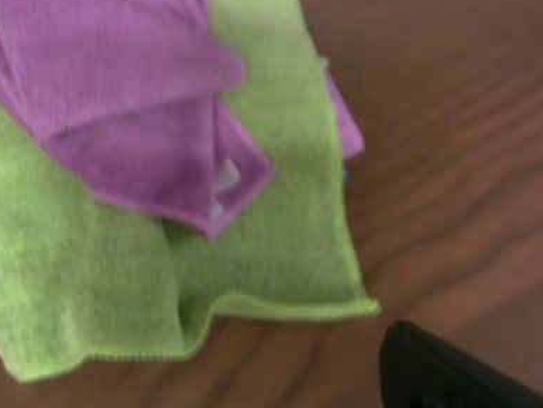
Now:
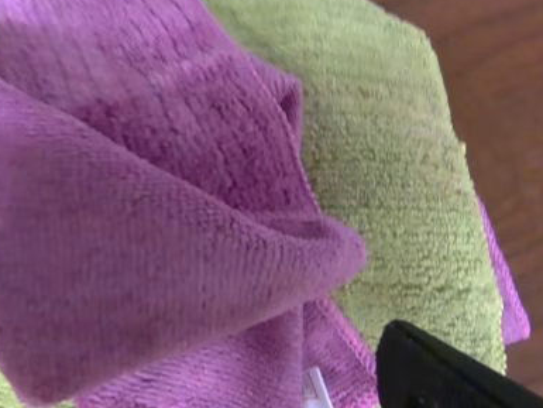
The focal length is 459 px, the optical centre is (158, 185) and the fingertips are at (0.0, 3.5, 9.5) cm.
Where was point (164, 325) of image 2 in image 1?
[126, 77]
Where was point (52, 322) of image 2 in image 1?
[62, 71]
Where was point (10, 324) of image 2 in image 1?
[38, 71]
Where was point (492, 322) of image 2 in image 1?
[329, 118]
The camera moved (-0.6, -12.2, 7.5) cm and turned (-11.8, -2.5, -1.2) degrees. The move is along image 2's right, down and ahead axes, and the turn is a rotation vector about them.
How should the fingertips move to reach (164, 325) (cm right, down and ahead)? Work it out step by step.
Match in image 1: (126, 77)
Lens distortion: small
Corrected for the turn = (126, 77) rotated by (11.8, 2.5, 1.2) degrees = (148, -30)
Disparity in y = -30 - 325 = -355 px
Pixels from centre = -30 - 185 = -215 px
Depth = (focal length × move down - pixels from centre × move ahead) / disparity = (459 × (-12.2) - (-215) × 7.5) / (-355) = (-5599.8 - (-1612.5)) / (-355) = -3987.3 / (-355) = 11.2 cm
Right of the camera = (x - centre x) × depth / focal length = (164 - 158) × 11.2 / 459 = 0.1 cm
Down from the camera = (y - centre y) × depth / focal length = (325 - 185) × 11.2 / 459 = 3.4 cm
Offset = (right, down, depth) - fingertips = (0.1, 3.4, 11.2) - (0.0, 3.5, 9.5) = (0.1, -0.1, 1.7) cm
Between the fingers? no
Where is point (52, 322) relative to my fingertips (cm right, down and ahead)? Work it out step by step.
Match in image 1: (62, 71)
Lens distortion: small
Corrected for the turn = (62, 71) rotated by (11.8, 2.5, 1.2) degrees = (80, -37)
Disparity in y = -37 - 322 = -359 px
Pixels from centre = -37 - 185 = -222 px
Depth = (focal length × move down - pixels from centre × move ahead) / disparity = (459 × (-12.2) - (-222) × 7.5) / (-359) = (-5599.8 - (-1665)) / (-359) = -3934.8 / (-359) = 11.0 cm
Right of the camera = (x - centre x) × depth / focal length = (52 - 158) × 11.0 / 459 = -2.5 cm
Down from the camera = (y - centre y) × depth / focal length = (322 - 185) × 11.0 / 459 = 3.3 cm
Offset = (right, down, depth) - fingertips = (-2.5, 3.3, 11.0) - (0.0, 3.5, 9.5) = (-2.5, -0.2, 1.5) cm
Between the fingers? maybe
